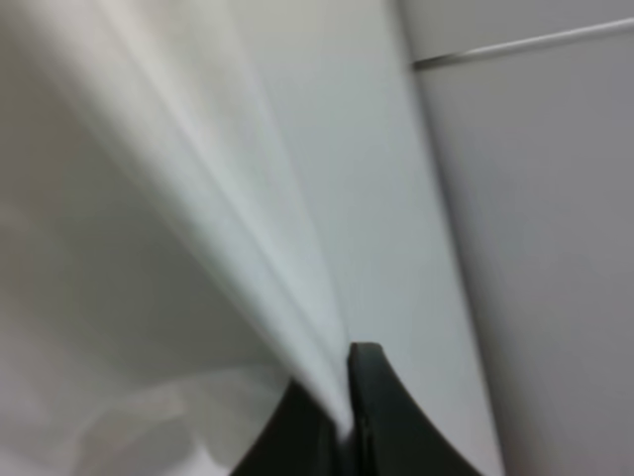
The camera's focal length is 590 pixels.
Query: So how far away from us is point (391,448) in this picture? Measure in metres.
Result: 0.083 metres
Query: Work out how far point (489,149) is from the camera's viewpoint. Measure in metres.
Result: 0.397 metres
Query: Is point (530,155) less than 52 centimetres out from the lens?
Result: yes
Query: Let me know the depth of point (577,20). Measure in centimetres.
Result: 32.8 centimetres
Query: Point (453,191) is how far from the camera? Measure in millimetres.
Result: 432 millimetres
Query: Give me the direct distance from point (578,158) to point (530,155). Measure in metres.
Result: 0.030 metres
